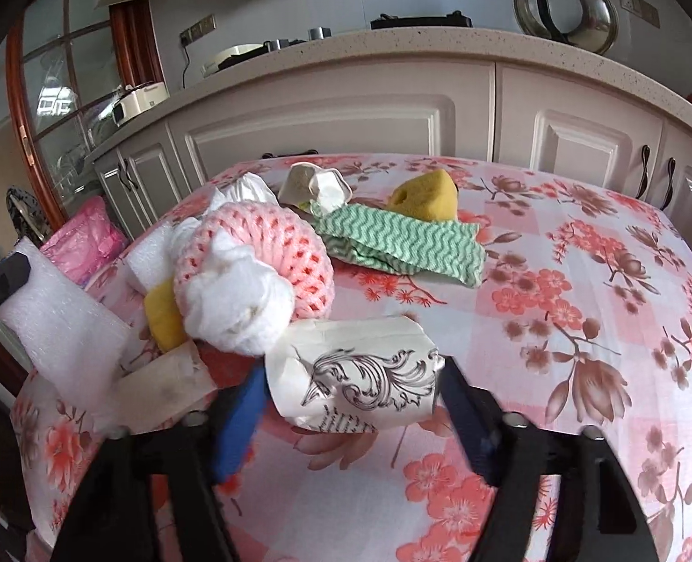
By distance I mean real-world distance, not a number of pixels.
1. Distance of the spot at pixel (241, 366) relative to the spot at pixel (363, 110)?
around 41.3 centimetres
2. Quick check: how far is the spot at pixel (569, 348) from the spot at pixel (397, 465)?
around 12.5 centimetres
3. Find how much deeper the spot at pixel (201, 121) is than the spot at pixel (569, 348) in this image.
around 39.1 centimetres
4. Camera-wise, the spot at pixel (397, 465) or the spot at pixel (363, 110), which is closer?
the spot at pixel (397, 465)
